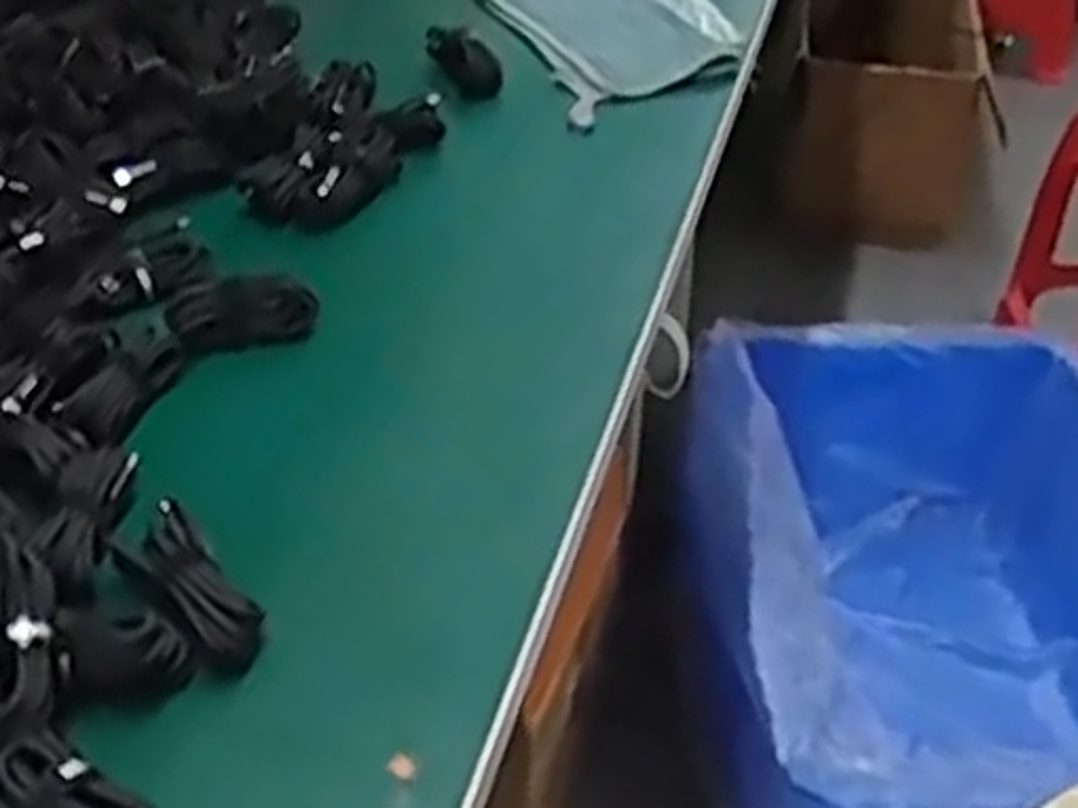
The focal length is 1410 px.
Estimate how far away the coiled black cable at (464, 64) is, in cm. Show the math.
Opposite edges: (435, 26), (493, 98)
Physical size ≈ 6.6 cm
Size in pixels = √((493 − 435)² + (98 − 26)²) = 92 px
Depth = focal length × physical size ÷ size in pixels = 1410 × 6.6 ÷ 92 = 101.2 cm
